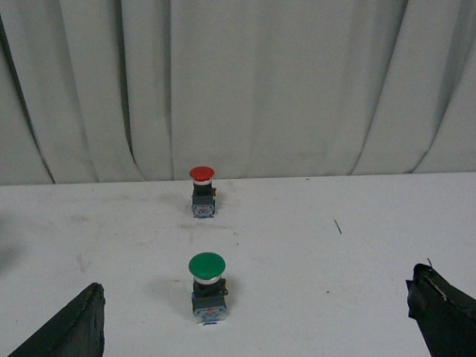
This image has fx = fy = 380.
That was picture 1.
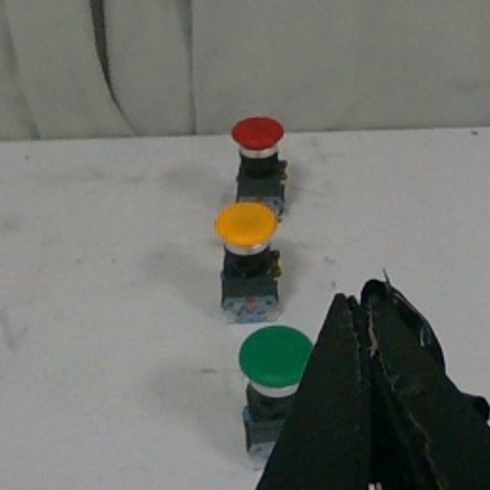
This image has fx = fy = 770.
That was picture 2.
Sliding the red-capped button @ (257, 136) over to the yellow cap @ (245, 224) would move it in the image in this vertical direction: down.
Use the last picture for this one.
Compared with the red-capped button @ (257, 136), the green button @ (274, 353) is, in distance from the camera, closer.
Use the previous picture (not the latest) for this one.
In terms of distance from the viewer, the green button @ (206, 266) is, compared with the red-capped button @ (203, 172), closer.
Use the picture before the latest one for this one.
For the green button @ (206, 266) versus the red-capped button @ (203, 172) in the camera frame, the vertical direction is down.
